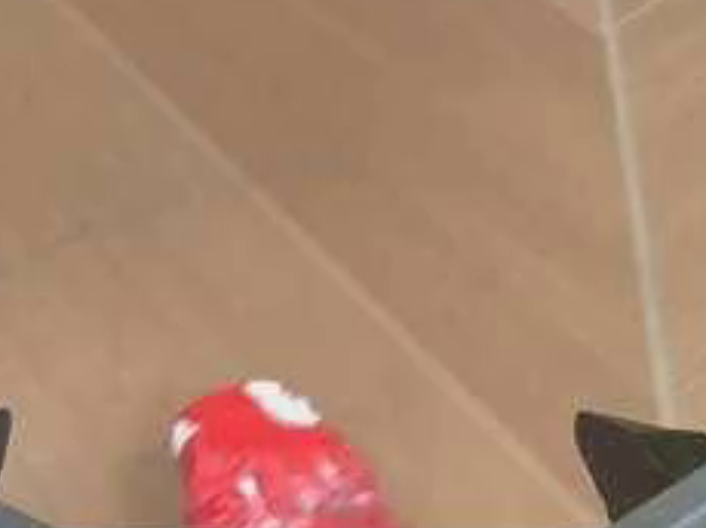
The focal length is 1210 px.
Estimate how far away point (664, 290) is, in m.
0.35
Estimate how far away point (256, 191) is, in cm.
36.1
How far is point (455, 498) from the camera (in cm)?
29.9
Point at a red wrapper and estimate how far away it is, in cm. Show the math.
Pixel: (268, 468)
Endpoints: (173, 460), (363, 460)
Apparent size = 363 - 173 = 190 px
Physical size ≈ 4.2 cm
Depth = focal length * physical size / apparent size = 1210 * 4.2 / 190 = 26.7 cm
